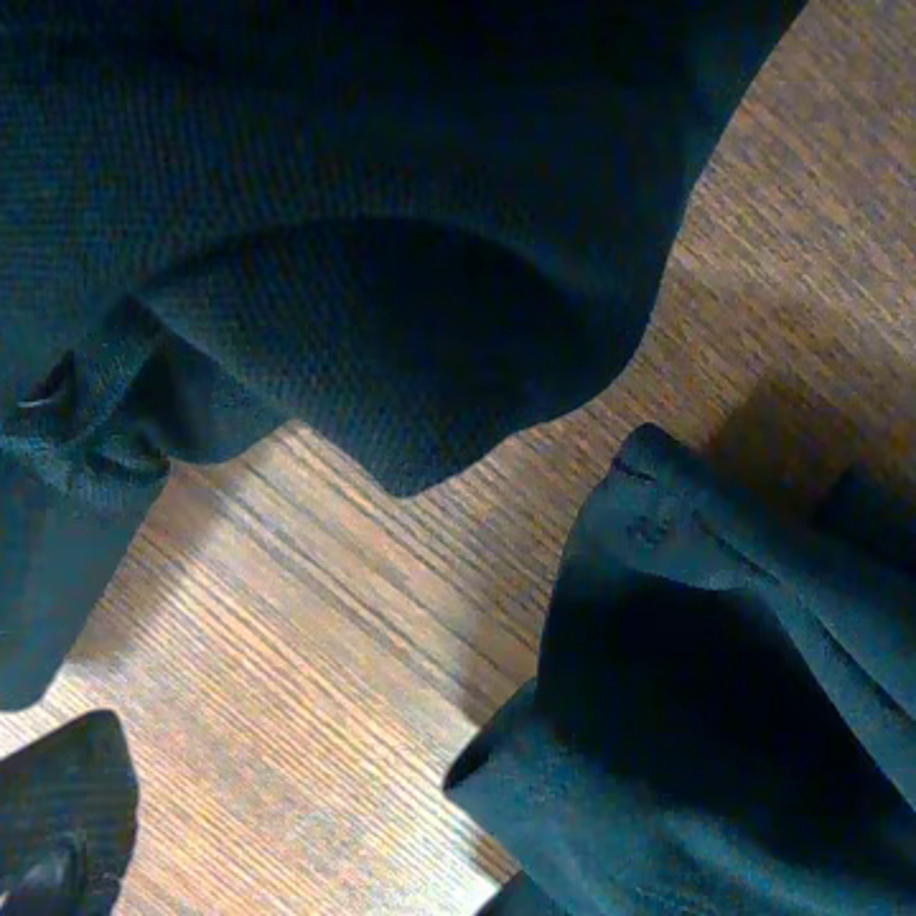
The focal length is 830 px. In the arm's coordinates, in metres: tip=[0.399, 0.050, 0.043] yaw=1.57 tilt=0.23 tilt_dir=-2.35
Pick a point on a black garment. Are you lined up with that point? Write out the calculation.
Black garment: at (136, 227)
Where the gripper would land: (575, 585)
Error right in the picture ~ -0.031 m
Error up in the picture ~ 0.058 m
Picture right, in the arm's axes = (cos(yaw), sin(yaw)) = (cos(1.57), sin(1.57)) = (0.001, 1.000)
Picture up, in the arm's axes = (-sin(yaw), cos(yaw)) = (-1.000, 0.001)
Move = error right * picture right + error up * picture up = -0.031 * (0.001, 1.000) + 0.058 * (-1.000, 0.001) = (-0.058, -0.031) m
Goal = tip + move = (0.399, 0.050) + (-0.058, -0.031) = (0.341, 0.019) m
Distance to move = sqrt((-0.058)**2 + (-0.031)**2) = 0.066 m
Lined up (within 0.02 m)? 0.066 >= 0.02, so no
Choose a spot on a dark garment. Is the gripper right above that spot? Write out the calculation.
Dark garment: at (695, 777)
Where the gripper would land: (575, 585)
Error right in the picture ~ 0.021 m
Error up in the picture ~ -0.025 m
Picture right, in the arm's axes = (cos(yaw), sin(yaw)) = (cos(1.57), sin(1.57)) = (0.001, 1.000)
Picture up, in the arm's axes = (-sin(yaw), cos(yaw)) = (-1.000, 0.001)
Move = error right * picture right + error up * picture up = 0.021 * (0.001, 1.000) + (-0.025) * (-1.000, 0.001) = (0.025, 0.021) m
Goal = tip + move = (0.399, 0.050) + (0.025, 0.021) = (0.424, 0.071) m
Distance to move = sqrt(0.025**2 + 0.021**2) = 0.033 m
Lined up (within 0.02 m)? 0.033 >= 0.02, so no
